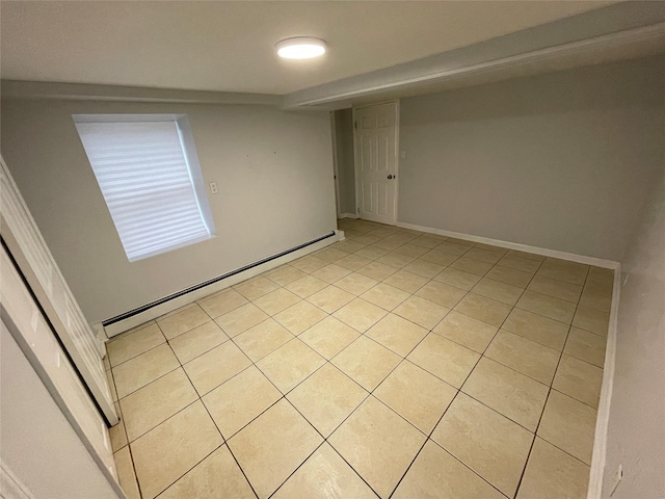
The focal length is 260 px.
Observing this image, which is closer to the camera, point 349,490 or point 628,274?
point 349,490

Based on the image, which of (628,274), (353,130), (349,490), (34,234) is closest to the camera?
(349,490)

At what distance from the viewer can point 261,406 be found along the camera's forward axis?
1669 millimetres

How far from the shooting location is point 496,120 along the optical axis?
327cm

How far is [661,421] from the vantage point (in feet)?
2.72

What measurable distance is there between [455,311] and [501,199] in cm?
198

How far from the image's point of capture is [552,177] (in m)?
3.04

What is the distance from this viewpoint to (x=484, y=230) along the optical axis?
377cm

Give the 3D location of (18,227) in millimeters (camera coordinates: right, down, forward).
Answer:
(-1595, -113, 1318)

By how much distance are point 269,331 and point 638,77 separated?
409cm

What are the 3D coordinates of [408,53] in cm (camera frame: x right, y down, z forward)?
(50, -128, 169)

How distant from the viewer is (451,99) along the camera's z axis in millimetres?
3541

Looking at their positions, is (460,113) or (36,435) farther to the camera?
(460,113)

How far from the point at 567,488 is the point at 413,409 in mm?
728

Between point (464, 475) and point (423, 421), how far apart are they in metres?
0.29

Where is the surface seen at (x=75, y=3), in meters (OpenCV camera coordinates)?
(-0.83, -0.80, 0.84)

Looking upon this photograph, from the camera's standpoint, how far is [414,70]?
190 centimetres

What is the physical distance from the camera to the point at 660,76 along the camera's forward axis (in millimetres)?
2289

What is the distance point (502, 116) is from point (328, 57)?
268 cm

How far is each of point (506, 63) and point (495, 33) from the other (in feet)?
0.67

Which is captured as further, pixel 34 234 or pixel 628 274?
pixel 628 274

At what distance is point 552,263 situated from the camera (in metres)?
3.14

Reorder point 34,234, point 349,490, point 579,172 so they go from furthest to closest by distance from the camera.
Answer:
1. point 579,172
2. point 34,234
3. point 349,490
